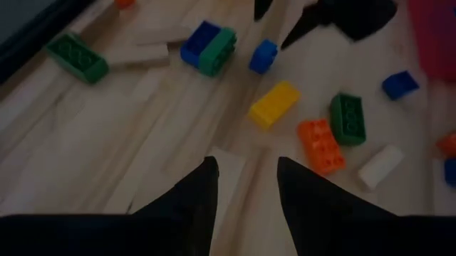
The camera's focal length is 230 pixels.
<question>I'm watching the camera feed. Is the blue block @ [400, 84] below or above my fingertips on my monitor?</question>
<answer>Above.</answer>
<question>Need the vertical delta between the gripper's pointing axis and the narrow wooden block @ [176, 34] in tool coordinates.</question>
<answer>Up by 7.1cm.</answer>
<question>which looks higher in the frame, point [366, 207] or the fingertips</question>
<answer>The fingertips.</answer>
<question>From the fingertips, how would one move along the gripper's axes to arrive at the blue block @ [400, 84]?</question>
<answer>Right by 23.2cm / up by 0.5cm / forward by 23.2cm.</answer>
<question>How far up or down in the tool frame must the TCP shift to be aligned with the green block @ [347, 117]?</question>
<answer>Down by 2.8cm.</answer>
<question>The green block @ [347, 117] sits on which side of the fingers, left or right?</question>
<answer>Right.</answer>
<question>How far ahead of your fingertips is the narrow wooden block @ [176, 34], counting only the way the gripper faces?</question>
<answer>24.4cm.</answer>
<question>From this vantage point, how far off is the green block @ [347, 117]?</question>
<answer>28.7cm.</answer>
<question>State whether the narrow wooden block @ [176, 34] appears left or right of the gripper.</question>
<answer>Left.</answer>
